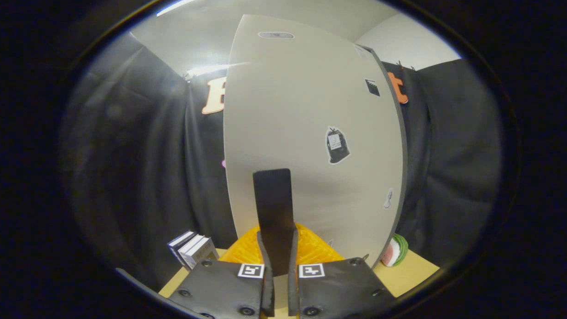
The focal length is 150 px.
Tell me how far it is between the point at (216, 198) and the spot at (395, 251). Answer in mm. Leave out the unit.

896

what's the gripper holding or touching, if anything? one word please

panel

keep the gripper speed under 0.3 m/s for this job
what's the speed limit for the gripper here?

0.3 m/s

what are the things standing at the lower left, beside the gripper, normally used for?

reading

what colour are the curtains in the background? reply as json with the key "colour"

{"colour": "black"}

